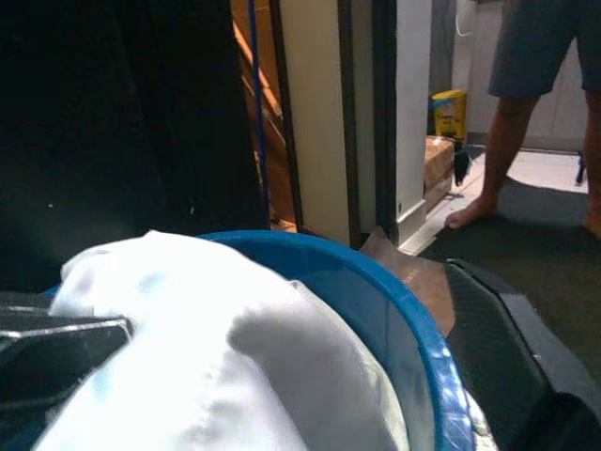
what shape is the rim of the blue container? round and curved
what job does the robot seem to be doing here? handling laundry in a basket
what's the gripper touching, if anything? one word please cloth
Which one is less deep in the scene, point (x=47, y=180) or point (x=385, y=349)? point (x=385, y=349)
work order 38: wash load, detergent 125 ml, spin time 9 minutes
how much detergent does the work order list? the work order lists 125 ml of detergent.
